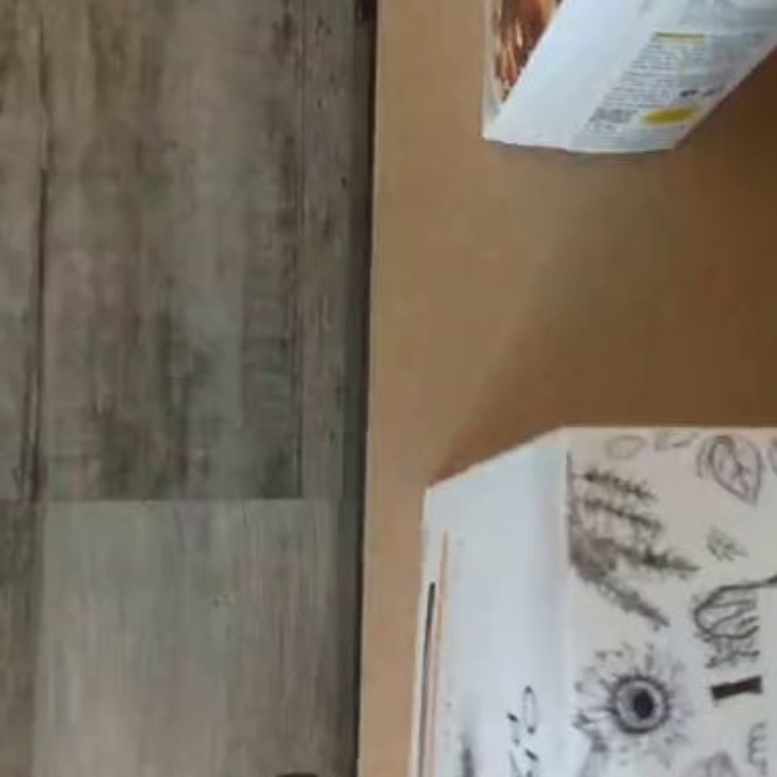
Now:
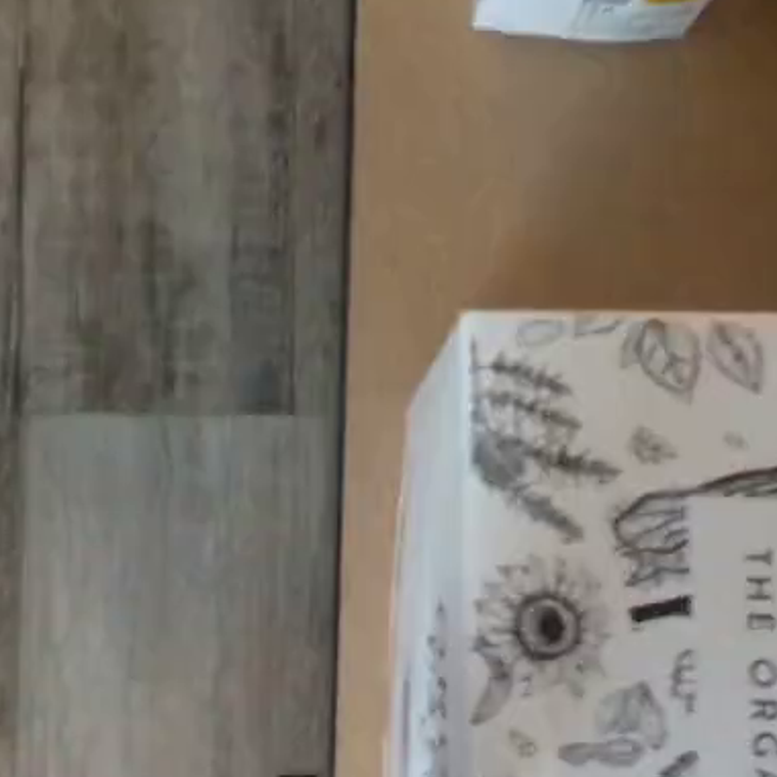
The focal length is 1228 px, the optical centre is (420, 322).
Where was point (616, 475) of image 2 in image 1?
[695, 570]
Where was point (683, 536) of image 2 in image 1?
[754, 624]
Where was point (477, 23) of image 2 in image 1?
[487, 134]
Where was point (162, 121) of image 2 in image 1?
[177, 219]
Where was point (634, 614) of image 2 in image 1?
[714, 692]
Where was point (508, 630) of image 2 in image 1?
[604, 708]
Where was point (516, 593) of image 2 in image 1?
[611, 675]
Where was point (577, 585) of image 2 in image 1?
[665, 668]
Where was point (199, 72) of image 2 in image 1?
[212, 173]
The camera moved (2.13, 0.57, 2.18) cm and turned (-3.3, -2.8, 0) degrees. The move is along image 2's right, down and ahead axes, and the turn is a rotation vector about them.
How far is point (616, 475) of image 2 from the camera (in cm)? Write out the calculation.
Same point in image 1: (695, 570)
Lens distortion: small
Corrected for the turn = (695, 570) rotated by (3.3, 2.8, 0) degrees = (756, 500)
Disparity in x = 756 − 616 = 140 px
Pixels from centre = 756 − 420 = 336 px
Depth = (focal length × move right − pixels from centre × move ahead) ÷ disparity = (1228 × 2.13 − 336 × 2.18) ÷ 140 = (2615.64 − 732.48) ÷ 140 = 1883.16 ÷ 140 = 13.5 cm
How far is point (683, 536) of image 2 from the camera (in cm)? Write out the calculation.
Same point in image 1: (754, 624)
Lens distortion: small
Corrected for the turn = (754, 624) rotated by (3.3, 2.8, 0) degrees = (815, 554)
Disparity in x = 815 − 683 = 132 px
Pixels from centre = 815 − 420 = 395 px
Depth = (focal length × move right − pixels from centre × move ahead) ÷ disparity = (1228 × 2.13 − 395 × 2.18) ÷ 132 = (2615.64 − 861.1) ÷ 132 = 1754.54 ÷ 132 = 13.3 cm
